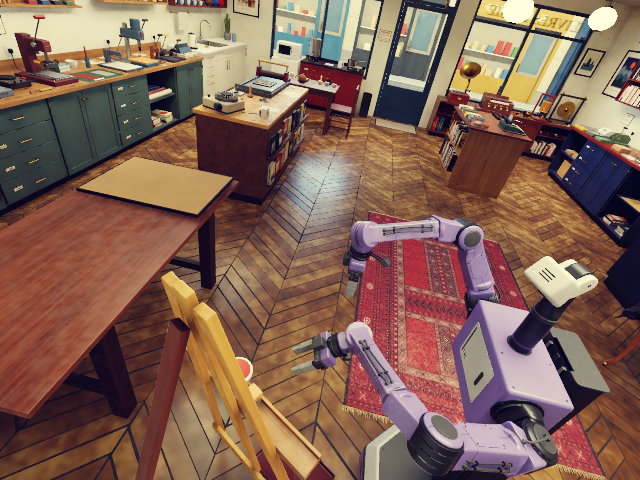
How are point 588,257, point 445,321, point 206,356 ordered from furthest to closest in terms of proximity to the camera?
point 588,257
point 445,321
point 206,356

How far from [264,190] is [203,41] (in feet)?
14.799

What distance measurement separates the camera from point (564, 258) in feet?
12.536

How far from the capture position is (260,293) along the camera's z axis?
8.512 feet

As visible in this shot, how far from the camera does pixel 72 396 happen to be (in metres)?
1.772

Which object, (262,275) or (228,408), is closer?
(228,408)

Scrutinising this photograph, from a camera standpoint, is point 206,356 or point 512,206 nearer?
point 206,356

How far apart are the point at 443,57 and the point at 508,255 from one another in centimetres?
485.9

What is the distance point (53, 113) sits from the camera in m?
2.976

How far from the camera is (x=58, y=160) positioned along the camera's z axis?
314.0 cm

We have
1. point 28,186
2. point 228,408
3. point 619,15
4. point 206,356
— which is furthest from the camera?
point 619,15

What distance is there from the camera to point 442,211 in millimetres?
4264

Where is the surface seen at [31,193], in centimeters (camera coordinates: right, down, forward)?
(-258.4, -41.6, 297.2)

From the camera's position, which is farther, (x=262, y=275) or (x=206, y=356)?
(x=262, y=275)

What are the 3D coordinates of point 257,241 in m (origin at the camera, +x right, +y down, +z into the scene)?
(-0.587, 0.014, 3.118)

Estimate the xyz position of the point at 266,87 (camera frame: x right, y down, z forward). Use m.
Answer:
(-0.664, -1.894, 4.121)

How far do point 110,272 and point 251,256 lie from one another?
1441 mm

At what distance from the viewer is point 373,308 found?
2661 mm

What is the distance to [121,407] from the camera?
5.452 ft

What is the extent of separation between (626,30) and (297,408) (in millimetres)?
8211

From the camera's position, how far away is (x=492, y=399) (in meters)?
0.883

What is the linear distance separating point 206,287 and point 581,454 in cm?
265.1

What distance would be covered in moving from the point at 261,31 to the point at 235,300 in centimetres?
657.9
